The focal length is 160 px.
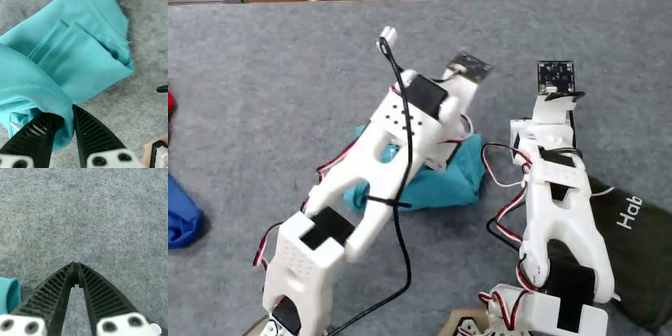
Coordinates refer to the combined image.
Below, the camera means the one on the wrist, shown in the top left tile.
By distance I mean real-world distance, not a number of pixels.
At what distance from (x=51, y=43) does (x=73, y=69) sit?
3.9 cm

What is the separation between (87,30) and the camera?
0.18m

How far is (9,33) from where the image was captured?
0.567ft

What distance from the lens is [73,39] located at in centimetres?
18.0

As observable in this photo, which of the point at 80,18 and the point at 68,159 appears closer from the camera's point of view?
the point at 80,18

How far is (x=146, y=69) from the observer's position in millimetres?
210

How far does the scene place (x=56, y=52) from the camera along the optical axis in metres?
0.18

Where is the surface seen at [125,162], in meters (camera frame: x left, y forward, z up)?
(-0.019, 0.073, -0.035)

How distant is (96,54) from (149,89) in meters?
0.09

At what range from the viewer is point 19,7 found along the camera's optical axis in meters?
0.18

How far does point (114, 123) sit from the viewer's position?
236 millimetres

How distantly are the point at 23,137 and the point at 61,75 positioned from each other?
0.11m

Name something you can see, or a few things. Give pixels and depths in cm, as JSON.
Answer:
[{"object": "teal shirt", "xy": [79, 59], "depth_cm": 18.7}]

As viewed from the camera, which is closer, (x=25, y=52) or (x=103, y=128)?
(x=103, y=128)

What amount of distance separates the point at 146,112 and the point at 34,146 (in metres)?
0.19

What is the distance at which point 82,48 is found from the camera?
7.27 inches

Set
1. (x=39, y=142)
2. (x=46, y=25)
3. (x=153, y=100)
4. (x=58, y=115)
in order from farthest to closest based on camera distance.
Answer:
(x=153, y=100) > (x=46, y=25) > (x=58, y=115) > (x=39, y=142)

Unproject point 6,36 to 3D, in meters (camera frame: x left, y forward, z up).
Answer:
(0.087, 0.173, 0.053)
